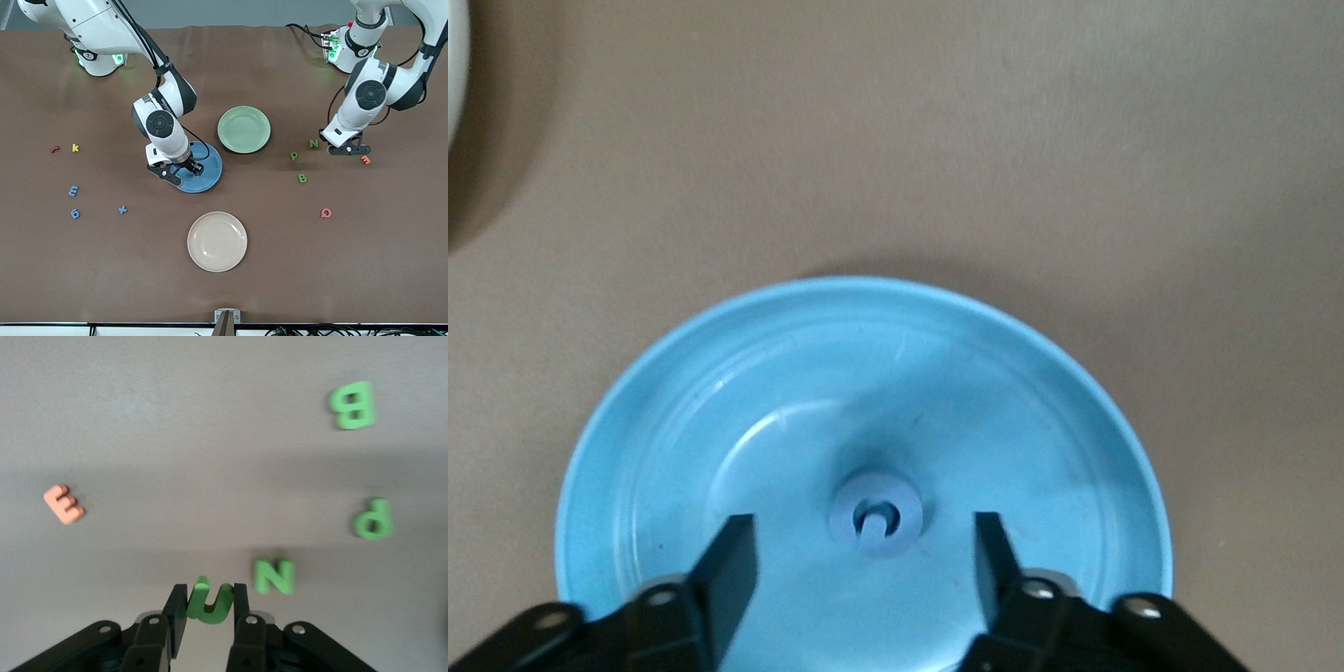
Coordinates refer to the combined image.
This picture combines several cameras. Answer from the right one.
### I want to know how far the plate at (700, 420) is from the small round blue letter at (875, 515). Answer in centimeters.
6.8 centimeters

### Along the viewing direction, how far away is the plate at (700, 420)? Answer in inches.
7.2 inches

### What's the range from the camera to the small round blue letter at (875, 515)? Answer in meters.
0.186 meters

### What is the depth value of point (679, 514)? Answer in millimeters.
188 millimeters

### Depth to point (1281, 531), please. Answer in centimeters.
19.3 centimeters

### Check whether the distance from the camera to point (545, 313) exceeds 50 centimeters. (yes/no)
no

